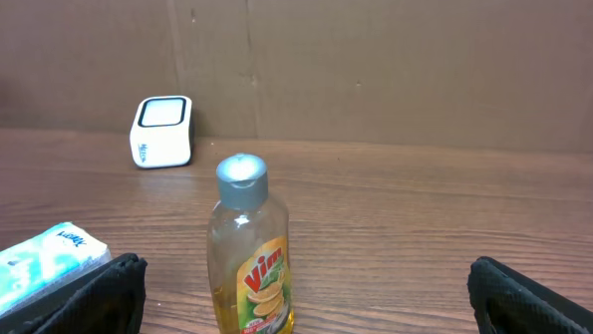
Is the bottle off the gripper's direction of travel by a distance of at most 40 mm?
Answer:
no
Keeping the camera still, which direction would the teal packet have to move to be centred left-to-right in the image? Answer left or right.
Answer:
right
